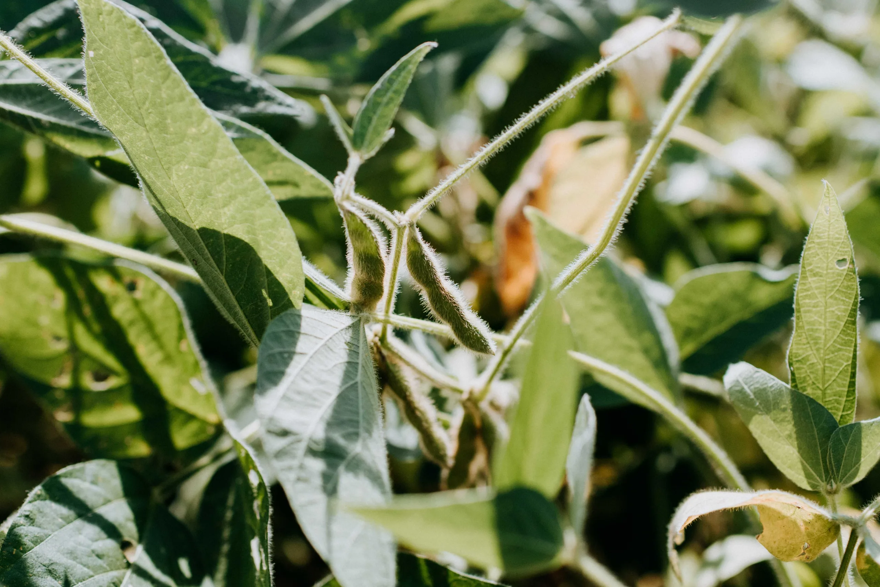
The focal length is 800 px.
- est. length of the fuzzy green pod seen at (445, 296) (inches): 1.5
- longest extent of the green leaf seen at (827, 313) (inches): 2.4
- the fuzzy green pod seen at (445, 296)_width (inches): 0.4
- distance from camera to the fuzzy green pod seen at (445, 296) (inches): 8.2
